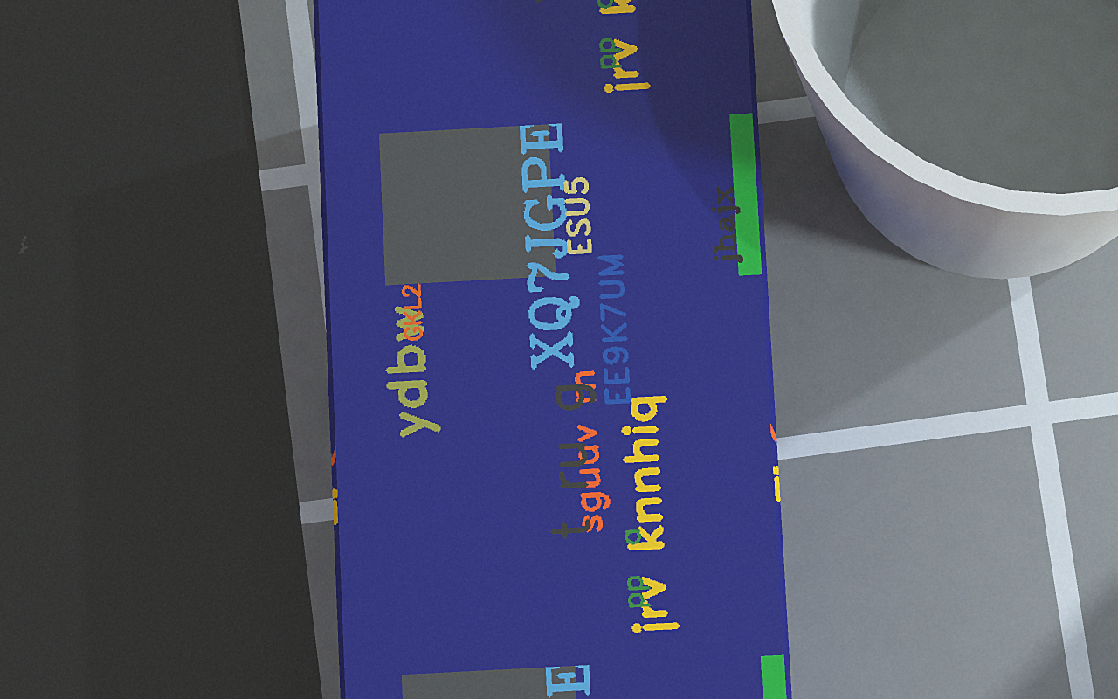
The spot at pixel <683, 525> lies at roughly 58.9 cm from the camera.
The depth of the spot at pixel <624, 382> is 59.3 cm.
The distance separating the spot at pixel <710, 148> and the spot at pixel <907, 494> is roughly 9.2 cm.
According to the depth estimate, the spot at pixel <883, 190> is 60.4 cm from the camera.
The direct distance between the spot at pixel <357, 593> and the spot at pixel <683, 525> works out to 4.8 cm.
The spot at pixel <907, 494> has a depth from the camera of 66.5 cm.
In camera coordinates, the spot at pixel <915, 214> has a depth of 60.8 cm.
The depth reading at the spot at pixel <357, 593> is 58.9 cm.
